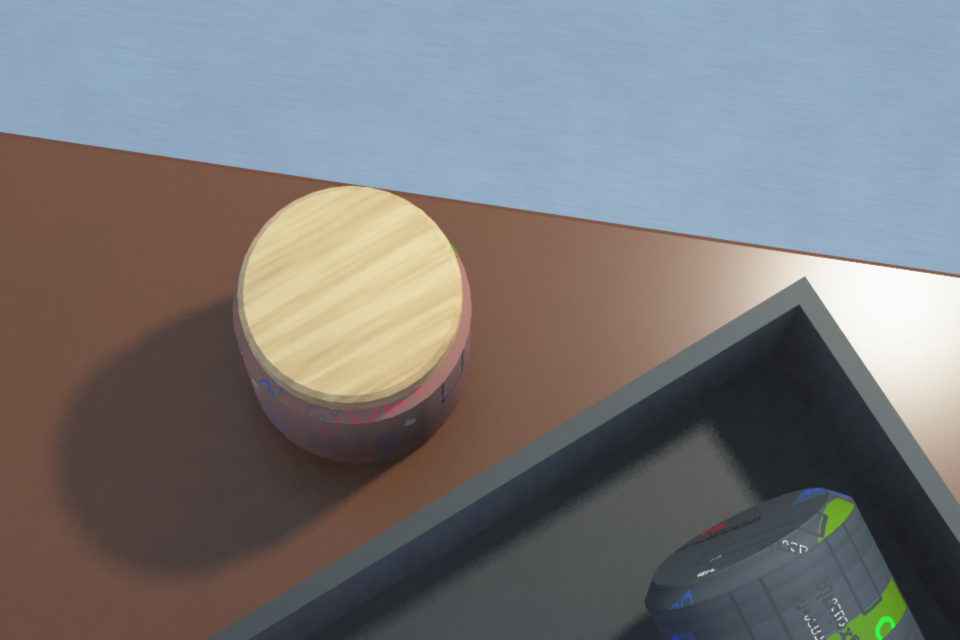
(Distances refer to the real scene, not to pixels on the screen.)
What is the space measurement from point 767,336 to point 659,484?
0.07 meters

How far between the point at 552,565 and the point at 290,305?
146 mm

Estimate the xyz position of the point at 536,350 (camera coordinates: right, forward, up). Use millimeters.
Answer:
(21, 857, -11)

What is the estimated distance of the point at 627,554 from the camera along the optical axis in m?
0.83

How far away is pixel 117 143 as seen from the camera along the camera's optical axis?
5.418ft

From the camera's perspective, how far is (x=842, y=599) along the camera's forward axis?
0.73 m

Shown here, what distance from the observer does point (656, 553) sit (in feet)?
2.74

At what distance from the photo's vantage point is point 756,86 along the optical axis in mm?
1669

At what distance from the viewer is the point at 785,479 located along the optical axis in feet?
2.77

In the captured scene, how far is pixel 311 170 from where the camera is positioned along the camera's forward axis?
1.65 m

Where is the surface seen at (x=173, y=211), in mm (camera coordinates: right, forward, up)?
(-114, 868, 40)

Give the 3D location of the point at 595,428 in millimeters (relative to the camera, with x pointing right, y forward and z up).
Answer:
(38, 774, -36)

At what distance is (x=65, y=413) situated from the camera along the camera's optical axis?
2.783 ft

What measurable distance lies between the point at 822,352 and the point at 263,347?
0.19 meters

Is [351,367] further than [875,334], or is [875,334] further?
[875,334]

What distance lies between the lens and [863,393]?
0.78 m

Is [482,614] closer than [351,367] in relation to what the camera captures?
No

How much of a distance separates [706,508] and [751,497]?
0.055 ft

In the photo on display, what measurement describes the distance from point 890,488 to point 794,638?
99 mm

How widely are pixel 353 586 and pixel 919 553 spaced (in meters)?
0.20
